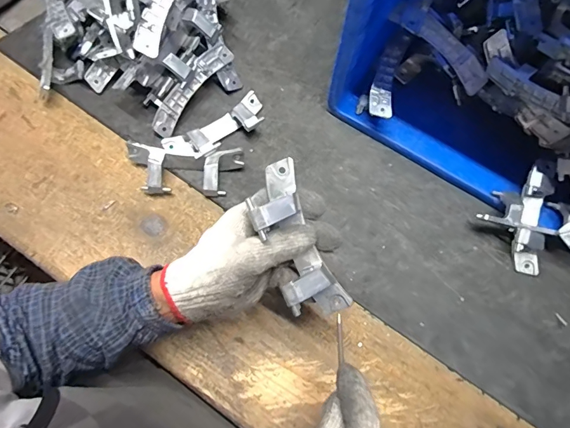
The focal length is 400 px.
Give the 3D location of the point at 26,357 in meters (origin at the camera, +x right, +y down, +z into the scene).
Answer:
(-0.239, 0.132, 0.369)

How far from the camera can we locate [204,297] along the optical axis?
13.80 inches

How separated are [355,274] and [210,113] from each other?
312 millimetres

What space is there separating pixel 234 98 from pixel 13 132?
31.6cm

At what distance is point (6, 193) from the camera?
53.4 centimetres

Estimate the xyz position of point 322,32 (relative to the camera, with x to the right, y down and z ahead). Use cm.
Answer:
(5.9, -28.9, 63.6)

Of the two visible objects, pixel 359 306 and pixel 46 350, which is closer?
pixel 46 350

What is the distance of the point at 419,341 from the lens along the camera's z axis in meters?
0.484

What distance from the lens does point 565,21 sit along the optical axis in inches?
19.35

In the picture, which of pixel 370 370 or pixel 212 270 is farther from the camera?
pixel 370 370

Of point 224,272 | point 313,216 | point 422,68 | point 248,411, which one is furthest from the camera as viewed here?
point 422,68

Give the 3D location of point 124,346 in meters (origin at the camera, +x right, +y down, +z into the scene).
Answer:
(-0.148, 0.122, 0.368)

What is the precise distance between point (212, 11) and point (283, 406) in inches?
20.72

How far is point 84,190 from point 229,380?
0.315m

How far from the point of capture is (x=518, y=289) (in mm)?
521

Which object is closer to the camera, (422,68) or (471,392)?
(471,392)

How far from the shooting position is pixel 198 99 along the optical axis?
0.592 metres

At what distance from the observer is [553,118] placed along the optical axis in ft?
1.625

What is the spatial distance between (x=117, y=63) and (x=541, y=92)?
56.1 cm

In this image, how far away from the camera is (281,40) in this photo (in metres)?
0.629

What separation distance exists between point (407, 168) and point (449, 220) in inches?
3.64

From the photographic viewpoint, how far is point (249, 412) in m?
0.459

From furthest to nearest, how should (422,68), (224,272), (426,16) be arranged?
(422,68) > (426,16) > (224,272)
